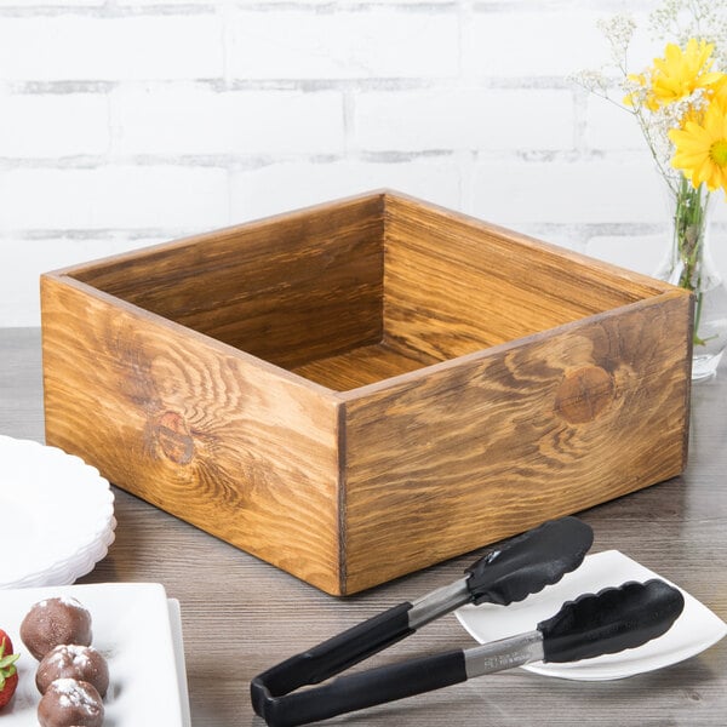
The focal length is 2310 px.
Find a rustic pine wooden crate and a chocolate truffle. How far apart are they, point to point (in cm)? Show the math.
Rustic pine wooden crate: pixel (366, 385), depth ≈ 137.6 cm
Chocolate truffle: pixel (55, 625), depth ≈ 123.0 cm
Difference across the image ≈ 20.9 cm
Depth difference = 137.6 − 123.0 = 14.6 cm
Distance = √(difference across the image² + depth difference²) = √(20.9² + 14.6²) = 25.5 cm
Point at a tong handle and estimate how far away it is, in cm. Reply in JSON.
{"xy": [332, 654], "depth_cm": 125.4}
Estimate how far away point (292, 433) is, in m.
1.33
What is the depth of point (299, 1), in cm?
195.0
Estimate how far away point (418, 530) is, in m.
1.36
